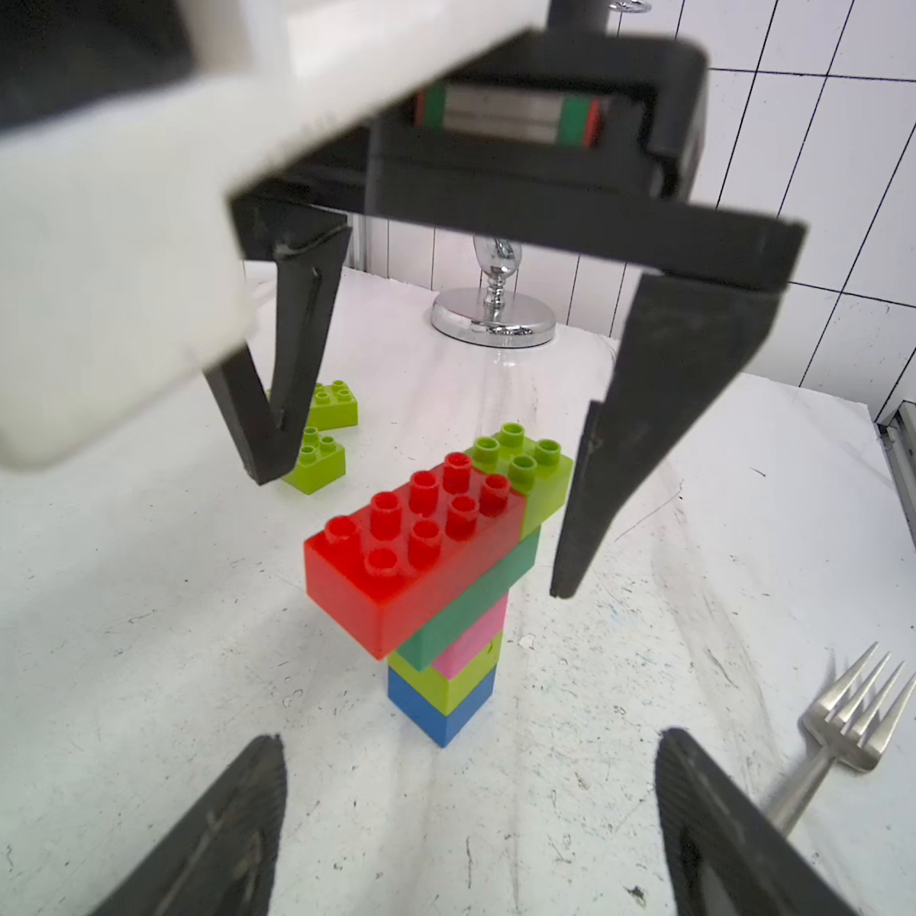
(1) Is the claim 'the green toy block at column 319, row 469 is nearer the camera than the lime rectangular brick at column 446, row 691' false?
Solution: yes
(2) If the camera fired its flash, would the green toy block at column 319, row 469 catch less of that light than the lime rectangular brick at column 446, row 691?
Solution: yes
